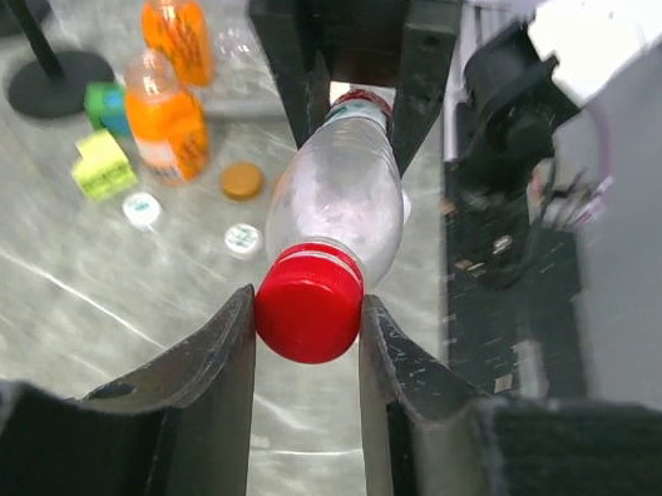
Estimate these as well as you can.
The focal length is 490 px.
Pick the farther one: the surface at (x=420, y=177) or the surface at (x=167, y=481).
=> the surface at (x=420, y=177)
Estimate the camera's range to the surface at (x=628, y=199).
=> 48.2 cm
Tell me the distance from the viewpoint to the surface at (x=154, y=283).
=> 41.5 cm
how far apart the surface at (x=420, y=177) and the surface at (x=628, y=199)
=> 20.8 cm
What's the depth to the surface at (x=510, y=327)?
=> 40.5 cm
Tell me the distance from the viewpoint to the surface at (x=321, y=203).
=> 16.0 cm
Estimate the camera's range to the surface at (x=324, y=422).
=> 36.3 cm
